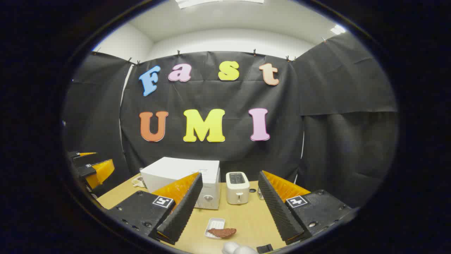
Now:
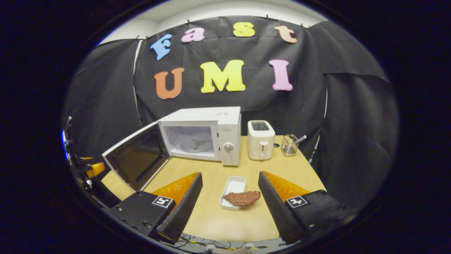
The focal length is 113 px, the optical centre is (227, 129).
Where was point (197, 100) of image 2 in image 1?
[179, 147]
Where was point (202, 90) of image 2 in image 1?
[184, 139]
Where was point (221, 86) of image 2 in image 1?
[202, 137]
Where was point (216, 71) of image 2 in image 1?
[198, 121]
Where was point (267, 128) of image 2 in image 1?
[243, 181]
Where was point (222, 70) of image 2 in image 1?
[203, 119]
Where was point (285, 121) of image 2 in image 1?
[262, 168]
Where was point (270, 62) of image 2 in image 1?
[249, 111]
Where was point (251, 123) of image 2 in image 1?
[229, 175]
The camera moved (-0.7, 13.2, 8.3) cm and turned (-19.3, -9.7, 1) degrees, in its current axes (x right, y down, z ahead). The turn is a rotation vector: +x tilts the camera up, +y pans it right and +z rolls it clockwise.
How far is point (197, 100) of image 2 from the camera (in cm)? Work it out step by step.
Match in image 1: (179, 147)
Lens distortion: too large to triangulate
Estimated depth ≈ 88.2 cm
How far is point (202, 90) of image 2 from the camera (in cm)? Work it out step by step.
Match in image 1: (184, 139)
Lens distortion: too large to triangulate
Estimated depth ≈ 86.6 cm
